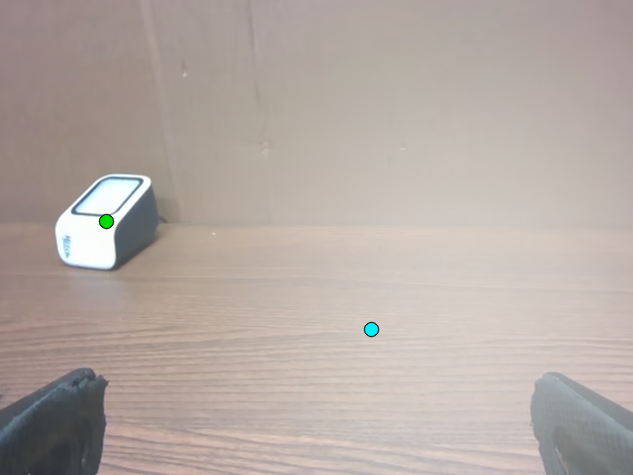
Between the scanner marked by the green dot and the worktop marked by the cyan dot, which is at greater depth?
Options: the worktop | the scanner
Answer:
the scanner
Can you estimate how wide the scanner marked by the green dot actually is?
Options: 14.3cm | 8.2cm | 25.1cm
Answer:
14.3cm
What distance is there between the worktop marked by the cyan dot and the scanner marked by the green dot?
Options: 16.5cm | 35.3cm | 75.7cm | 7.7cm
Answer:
35.3cm
